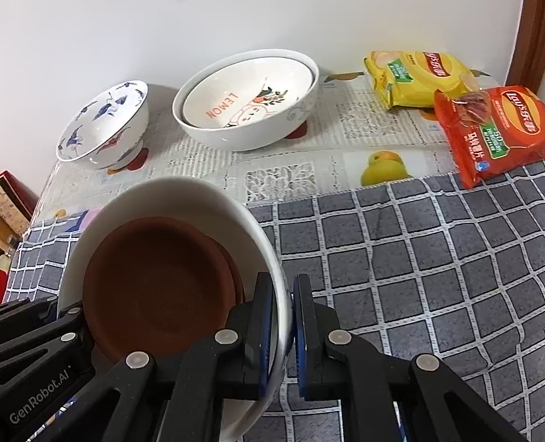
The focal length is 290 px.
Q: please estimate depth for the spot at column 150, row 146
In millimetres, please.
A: 419 millimetres
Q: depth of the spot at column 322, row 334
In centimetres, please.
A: 8.3 centimetres
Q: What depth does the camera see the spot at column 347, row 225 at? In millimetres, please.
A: 272 millimetres
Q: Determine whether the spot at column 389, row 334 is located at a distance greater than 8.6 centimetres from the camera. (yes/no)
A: Yes
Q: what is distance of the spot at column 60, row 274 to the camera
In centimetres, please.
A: 30.7 centimetres
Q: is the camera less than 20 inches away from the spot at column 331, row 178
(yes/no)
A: Yes
